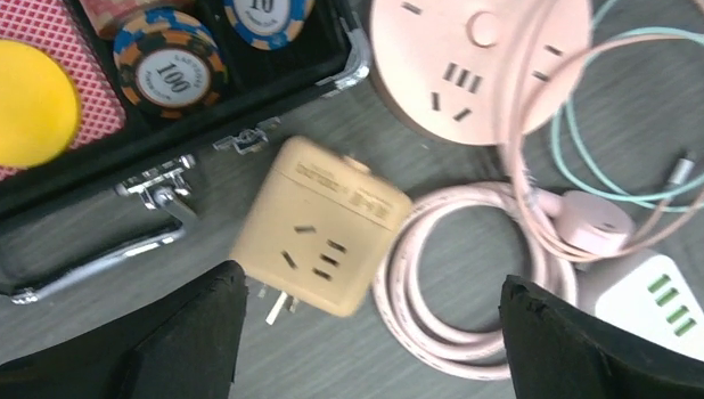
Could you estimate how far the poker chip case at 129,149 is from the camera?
It's roughly 19.8 centimeters from the lens.

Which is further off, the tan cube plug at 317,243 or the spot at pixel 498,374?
The farther one is the spot at pixel 498,374.

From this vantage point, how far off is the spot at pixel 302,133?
Roughly 24.3 centimeters.

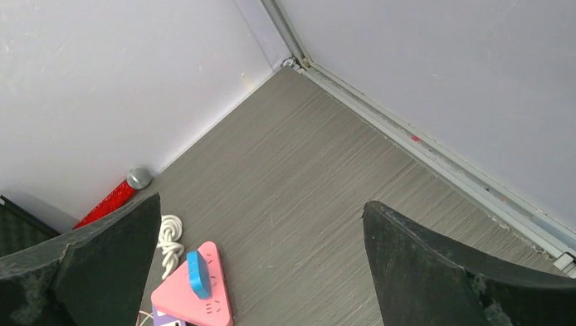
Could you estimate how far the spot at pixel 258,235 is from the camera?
It's roughly 61.8 centimeters from the lens.

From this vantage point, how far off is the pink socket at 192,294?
Roughly 55.1 centimeters.

